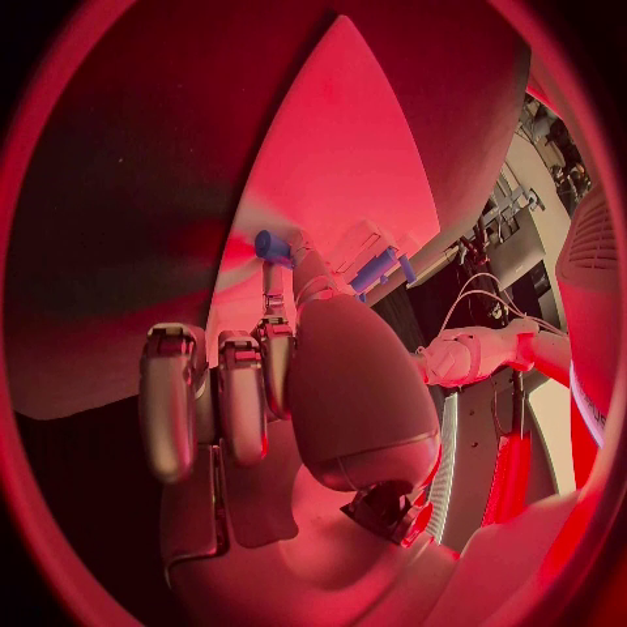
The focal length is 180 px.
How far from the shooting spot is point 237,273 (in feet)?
0.40

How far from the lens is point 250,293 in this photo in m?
0.16

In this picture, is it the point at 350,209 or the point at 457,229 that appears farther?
the point at 457,229

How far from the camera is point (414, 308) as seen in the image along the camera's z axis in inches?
93.59

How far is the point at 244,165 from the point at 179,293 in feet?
0.30

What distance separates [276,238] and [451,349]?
1.280 feet

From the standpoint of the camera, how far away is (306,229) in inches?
4.75

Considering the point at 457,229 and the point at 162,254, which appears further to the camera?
the point at 457,229

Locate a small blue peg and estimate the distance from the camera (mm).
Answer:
(271, 244), 104 mm

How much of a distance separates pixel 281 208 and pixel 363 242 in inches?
3.39

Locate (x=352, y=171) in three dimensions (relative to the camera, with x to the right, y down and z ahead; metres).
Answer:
(0.027, -0.069, 0.092)

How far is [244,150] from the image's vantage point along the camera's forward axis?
6.0 centimetres

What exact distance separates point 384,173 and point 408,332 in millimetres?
2318

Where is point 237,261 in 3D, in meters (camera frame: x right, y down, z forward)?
(-0.049, -0.028, 0.113)

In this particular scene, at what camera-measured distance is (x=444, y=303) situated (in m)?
2.08

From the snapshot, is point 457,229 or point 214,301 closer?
point 214,301

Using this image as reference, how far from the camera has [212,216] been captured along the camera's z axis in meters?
0.08

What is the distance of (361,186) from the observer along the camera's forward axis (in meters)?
0.10
